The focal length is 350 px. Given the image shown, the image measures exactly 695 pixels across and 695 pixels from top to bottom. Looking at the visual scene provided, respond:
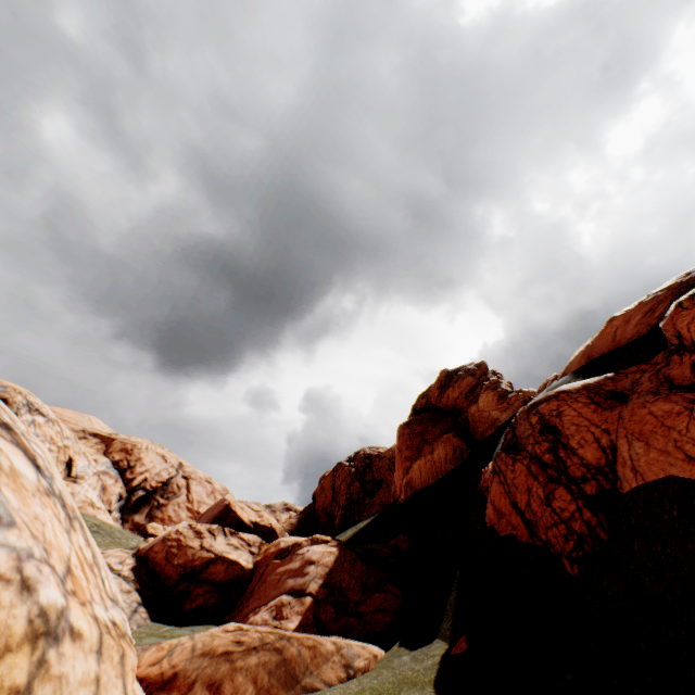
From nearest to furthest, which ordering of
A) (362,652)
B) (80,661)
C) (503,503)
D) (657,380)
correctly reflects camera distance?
(80,661), (657,380), (362,652), (503,503)

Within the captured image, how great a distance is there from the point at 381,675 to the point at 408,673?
2.34 ft

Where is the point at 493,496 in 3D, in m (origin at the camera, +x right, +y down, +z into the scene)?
(5.19, 5.31, 12.35)

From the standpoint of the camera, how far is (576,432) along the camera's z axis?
9898mm

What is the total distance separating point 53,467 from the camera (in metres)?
4.82

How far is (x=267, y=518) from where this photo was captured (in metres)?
24.7

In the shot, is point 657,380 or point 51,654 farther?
point 657,380

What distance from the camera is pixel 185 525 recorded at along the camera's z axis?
2044cm

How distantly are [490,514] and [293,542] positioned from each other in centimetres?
1214

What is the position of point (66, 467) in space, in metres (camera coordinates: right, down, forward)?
(-37.13, 15.87, 45.97)

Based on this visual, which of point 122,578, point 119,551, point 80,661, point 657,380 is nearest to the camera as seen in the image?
point 80,661

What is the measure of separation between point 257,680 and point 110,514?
55.2 metres

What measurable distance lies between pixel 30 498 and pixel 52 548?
1.87 ft

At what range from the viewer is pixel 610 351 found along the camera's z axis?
41.9 ft

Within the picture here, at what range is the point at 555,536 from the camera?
356 inches

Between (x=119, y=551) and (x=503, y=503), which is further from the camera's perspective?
(x=119, y=551)

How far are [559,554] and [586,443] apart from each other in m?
2.96

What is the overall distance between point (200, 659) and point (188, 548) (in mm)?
11482

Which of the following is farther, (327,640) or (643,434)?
(327,640)

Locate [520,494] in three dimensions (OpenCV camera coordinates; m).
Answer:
(5.27, 4.48, 10.58)

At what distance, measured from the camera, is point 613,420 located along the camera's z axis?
9320mm

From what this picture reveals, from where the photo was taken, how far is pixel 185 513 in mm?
61719

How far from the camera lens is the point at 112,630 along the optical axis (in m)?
4.15
